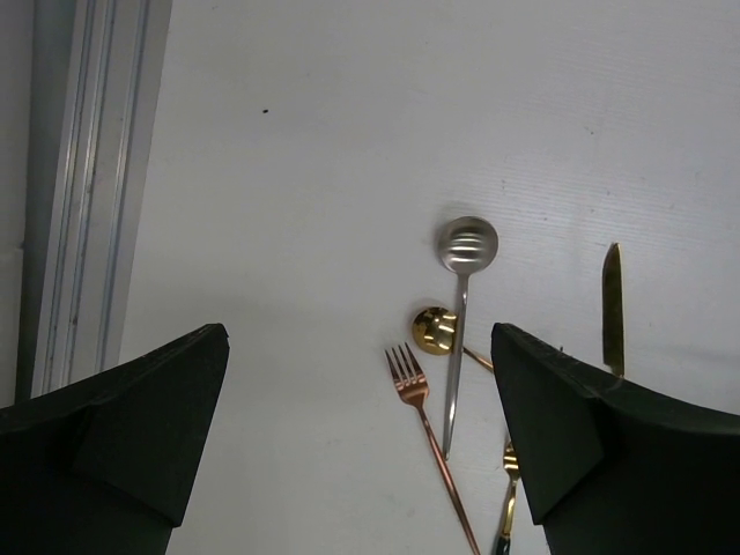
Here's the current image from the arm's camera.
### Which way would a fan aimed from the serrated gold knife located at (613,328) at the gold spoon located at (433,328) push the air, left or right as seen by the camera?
left

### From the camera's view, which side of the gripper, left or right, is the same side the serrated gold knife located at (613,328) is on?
right

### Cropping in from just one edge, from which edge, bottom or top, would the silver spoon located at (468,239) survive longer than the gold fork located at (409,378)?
bottom

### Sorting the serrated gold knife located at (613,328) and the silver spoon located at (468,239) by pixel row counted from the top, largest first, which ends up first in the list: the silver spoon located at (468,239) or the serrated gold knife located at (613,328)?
the serrated gold knife

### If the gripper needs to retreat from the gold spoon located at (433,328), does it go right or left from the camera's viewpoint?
left

